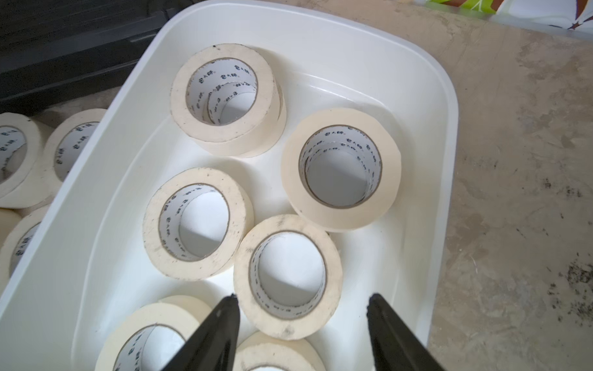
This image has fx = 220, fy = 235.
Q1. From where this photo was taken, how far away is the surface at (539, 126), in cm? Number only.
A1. 28.4

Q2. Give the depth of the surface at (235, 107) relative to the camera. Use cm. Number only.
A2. 31.5

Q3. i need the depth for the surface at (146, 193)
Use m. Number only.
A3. 0.273

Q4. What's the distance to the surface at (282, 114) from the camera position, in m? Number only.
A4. 0.275

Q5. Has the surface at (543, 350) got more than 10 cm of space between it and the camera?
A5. Yep.

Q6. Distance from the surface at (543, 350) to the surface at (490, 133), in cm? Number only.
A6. 23.5

